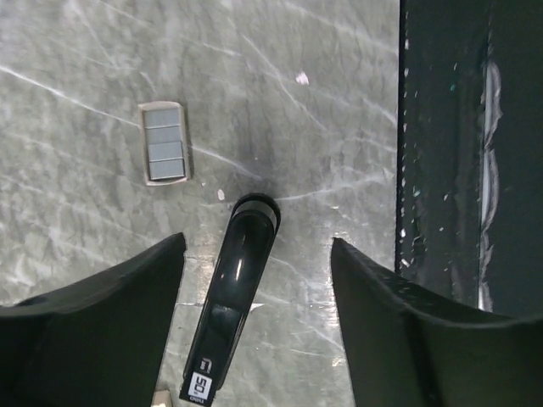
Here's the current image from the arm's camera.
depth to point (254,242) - 7.7 in.
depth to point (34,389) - 2.4 in.
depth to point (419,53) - 9.7 in.
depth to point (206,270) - 10.0 in.
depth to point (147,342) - 4.1 in.
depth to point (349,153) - 9.9 in.
